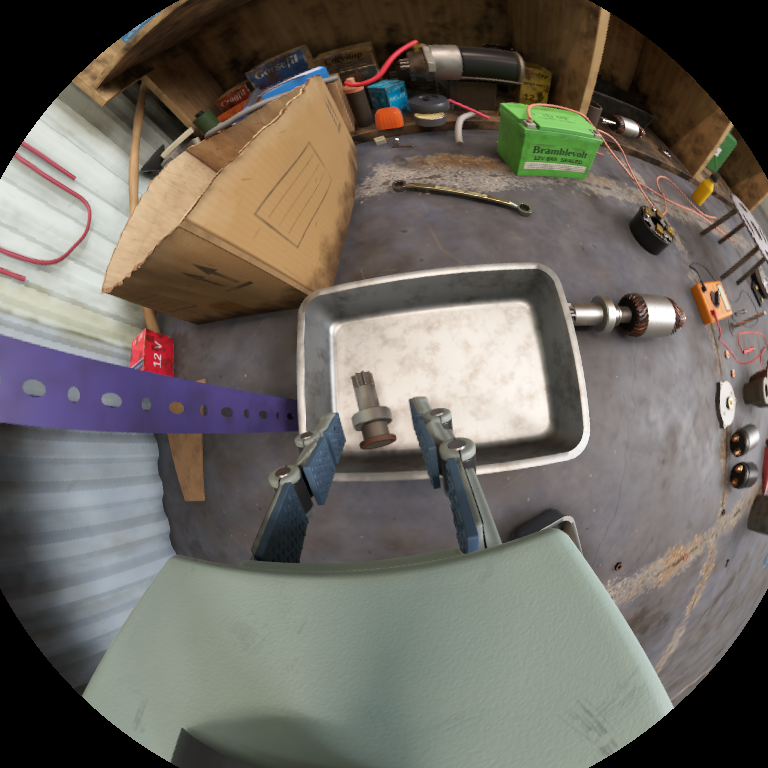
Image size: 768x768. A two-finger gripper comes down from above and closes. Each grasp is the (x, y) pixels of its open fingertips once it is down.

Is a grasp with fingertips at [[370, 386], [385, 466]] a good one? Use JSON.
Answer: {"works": false, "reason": "blocked"}

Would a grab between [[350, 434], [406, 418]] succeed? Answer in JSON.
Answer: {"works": true}

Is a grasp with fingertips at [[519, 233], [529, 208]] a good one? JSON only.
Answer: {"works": false, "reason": "off_balance"}

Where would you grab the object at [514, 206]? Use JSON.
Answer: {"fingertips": [[454, 206], [466, 185]]}

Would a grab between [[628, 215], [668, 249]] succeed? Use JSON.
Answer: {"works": true}

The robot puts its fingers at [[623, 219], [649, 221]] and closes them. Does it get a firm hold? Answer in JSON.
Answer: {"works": true}

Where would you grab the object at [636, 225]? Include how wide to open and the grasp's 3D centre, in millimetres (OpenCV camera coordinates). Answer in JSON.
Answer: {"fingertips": [[630, 212], [662, 256]], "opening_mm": 86, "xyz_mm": [410, -235, 209]}

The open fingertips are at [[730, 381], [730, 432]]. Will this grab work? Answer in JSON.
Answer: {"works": false, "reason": "slips"}

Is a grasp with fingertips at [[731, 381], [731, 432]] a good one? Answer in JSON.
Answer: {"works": false, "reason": "blocked"}

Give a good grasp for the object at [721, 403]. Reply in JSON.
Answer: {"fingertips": [[722, 376], [725, 430]]}

